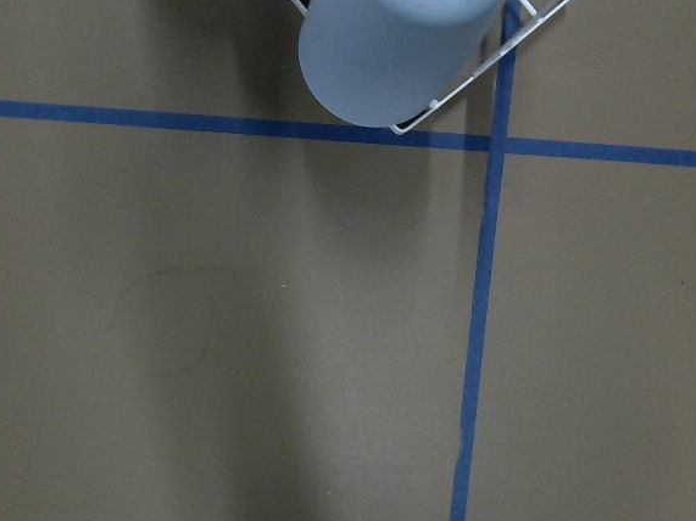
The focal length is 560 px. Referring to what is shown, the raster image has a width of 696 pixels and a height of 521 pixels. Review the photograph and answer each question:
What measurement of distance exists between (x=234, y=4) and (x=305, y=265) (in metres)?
0.164

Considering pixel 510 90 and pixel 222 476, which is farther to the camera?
pixel 222 476

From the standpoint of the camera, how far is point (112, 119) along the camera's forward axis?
0.340 metres

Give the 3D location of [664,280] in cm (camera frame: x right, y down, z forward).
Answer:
(20.1, 1.3, 36.0)

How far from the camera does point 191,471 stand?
37.2cm

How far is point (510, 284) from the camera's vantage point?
1.179ft

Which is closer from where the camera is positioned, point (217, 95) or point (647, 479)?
point (217, 95)

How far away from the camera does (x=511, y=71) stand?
1.123 ft

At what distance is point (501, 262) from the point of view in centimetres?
35.7

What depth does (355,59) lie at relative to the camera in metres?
0.216

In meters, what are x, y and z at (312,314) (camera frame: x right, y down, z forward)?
(-0.023, 0.035, 0.360)

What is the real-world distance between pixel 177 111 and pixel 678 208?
0.317 meters

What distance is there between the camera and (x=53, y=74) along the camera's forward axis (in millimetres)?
337

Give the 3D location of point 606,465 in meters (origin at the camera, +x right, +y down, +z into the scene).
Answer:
(0.170, 0.135, 0.375)

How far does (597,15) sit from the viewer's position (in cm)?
33.9

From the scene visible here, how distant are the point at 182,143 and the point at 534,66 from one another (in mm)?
221

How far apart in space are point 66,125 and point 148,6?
0.088 metres

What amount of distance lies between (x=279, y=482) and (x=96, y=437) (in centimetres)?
12.3

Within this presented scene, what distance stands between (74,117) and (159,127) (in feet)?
0.169

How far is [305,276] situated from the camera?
356 mm
